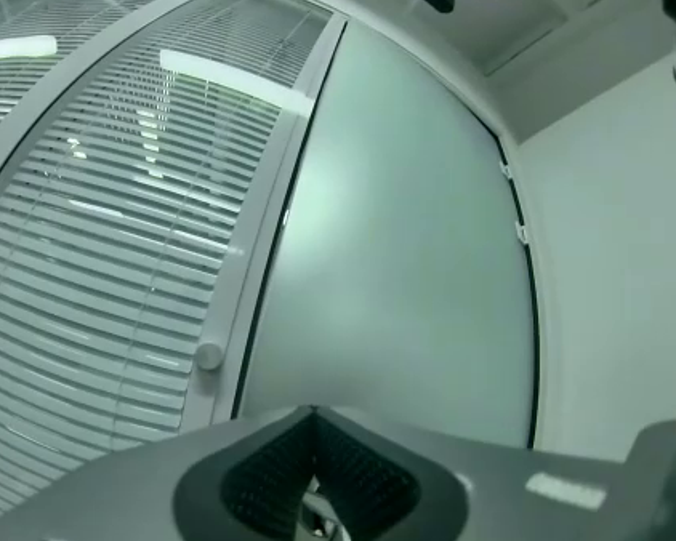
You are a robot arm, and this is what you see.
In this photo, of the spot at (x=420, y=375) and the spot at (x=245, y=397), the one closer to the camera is the spot at (x=245, y=397).
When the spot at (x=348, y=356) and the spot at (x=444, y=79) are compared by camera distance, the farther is the spot at (x=444, y=79).
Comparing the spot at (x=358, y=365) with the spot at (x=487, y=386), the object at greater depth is the spot at (x=487, y=386).
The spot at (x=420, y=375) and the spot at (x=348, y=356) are 15.3 centimetres apart.
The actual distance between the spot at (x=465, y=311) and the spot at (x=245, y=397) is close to 47.0 centimetres.
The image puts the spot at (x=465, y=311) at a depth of 50.5 centimetres.
